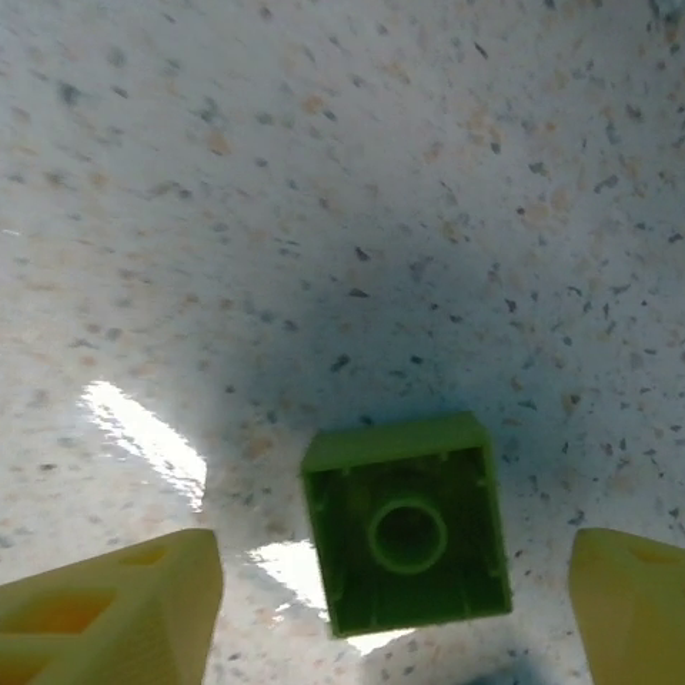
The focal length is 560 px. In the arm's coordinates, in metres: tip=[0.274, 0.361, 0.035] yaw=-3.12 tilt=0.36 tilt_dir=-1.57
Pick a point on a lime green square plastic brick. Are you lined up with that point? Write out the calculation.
Lime green square plastic brick: at (408, 521)
Where the gripper would land: (394, 550)
Gap right in the picture ≈ 0.003 m
Gap up in the picture ≈ 0.002 m
Picture right, in the arm's axes = (cos(yaw), sin(yaw)) = (cos(-3.12), sin(-3.12)) = (-1.000, -0.022)
Picture up, in the arm's axes = (-sin(yaw), cos(yaw)) = (0.022, -1.000)
Move = gap right × picture right + gap up × picture up = 0.003 × (-1.000, -0.022) + 0.002 × (0.022, -1.000) = (-0.003, -0.002) m
Target = tip + move = (0.274, 0.361) + (-0.003, -0.002) = (0.271, 0.359) m
Distance to move = √((-0.003)² + (-0.002)²) = 0.004 m
Lined up (within 0.02 m)? 0.004 < 0.02, so yes
